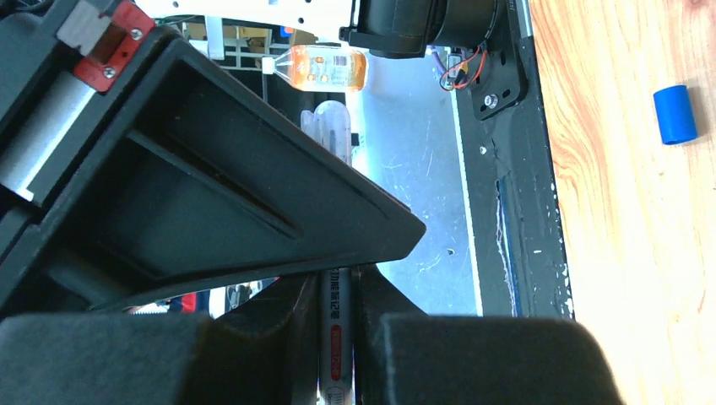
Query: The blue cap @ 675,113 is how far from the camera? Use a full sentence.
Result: Relative to the camera, the blue cap @ 675,113 sits at a depth of 20.4 cm.
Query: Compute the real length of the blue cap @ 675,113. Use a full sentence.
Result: The object referred to as the blue cap @ 675,113 is roughly 3.3 cm long.
